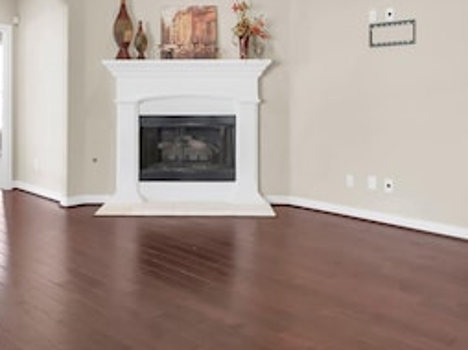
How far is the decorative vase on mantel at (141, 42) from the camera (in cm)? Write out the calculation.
Edges: (141, 21), (140, 59)
Real size ~ 41.4 cm
Apparent size = sqrt((141 - 140)**2 + (59 - 21)**2) = 38 px
Focal length ~ 520 px
Distance from the camera = focal length * real size / apparent size = 520 * 41.4 / 38 = 566.5 cm
